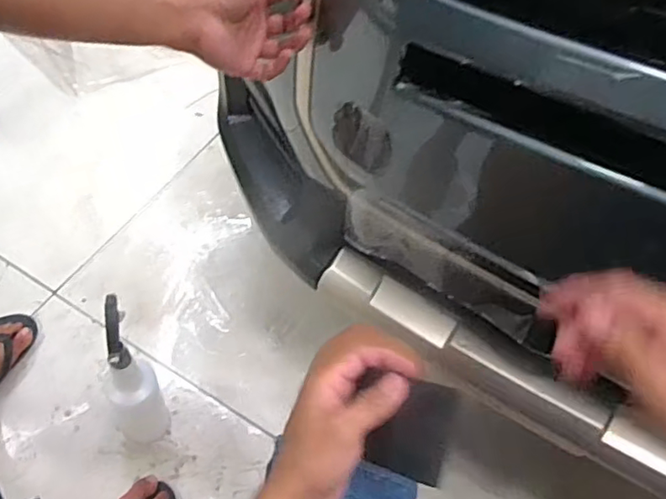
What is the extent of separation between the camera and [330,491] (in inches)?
14.37

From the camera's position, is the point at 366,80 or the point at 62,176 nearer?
the point at 366,80

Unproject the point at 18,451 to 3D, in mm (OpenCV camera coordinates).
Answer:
(-554, 357, 905)

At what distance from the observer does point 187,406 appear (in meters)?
1.01

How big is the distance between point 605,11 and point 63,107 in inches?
57.32

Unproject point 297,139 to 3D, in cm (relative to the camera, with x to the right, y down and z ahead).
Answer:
(-5.3, -14.1, 77.4)

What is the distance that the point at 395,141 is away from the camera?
626 millimetres

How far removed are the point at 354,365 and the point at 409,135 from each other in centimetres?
28.6

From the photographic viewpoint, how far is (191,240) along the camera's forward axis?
1271 mm

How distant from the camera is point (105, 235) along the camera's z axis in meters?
1.27

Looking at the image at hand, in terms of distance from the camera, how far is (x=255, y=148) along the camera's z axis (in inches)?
37.12

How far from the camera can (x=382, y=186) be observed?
2.238 ft

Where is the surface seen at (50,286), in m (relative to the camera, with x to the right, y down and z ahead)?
(-0.606, 0.077, 1.143)

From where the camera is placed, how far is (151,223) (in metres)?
1.31

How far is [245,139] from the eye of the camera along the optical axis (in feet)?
3.12

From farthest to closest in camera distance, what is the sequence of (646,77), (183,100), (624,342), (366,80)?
(183,100)
(366,80)
(646,77)
(624,342)

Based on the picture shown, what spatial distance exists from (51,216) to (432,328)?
0.97 m

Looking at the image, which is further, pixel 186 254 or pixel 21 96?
pixel 21 96

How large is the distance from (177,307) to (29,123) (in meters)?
0.78

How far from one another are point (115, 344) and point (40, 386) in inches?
15.40

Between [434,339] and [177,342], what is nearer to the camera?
[434,339]

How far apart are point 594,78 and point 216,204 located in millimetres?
962

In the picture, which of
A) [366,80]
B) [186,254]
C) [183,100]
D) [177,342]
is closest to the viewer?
[366,80]
